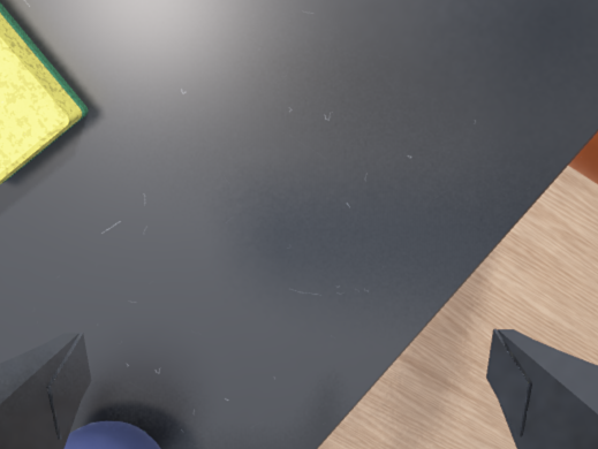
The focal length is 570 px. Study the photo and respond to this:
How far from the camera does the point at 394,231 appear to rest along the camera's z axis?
0.262 meters

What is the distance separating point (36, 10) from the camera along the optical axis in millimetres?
229

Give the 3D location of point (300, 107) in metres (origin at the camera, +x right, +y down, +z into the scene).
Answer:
(0.000, -0.050, 0.242)

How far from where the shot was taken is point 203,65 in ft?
0.775

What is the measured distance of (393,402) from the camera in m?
1.215

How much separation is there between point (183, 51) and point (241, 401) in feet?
0.589

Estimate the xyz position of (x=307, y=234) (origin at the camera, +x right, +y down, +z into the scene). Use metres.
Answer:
(0.004, 0.005, 0.263)

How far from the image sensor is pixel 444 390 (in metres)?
1.201

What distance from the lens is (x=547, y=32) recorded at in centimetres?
23.0

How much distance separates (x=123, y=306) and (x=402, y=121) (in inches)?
6.34

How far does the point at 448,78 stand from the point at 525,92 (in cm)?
3.2

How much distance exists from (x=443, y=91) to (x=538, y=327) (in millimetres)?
1025

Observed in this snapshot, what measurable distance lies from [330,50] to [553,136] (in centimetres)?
10.1

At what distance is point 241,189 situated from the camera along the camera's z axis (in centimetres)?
25.6

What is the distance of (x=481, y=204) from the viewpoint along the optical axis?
10.09 inches

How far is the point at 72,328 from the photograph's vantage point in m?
0.285

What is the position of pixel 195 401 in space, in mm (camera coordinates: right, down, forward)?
(-56, 95, 300)
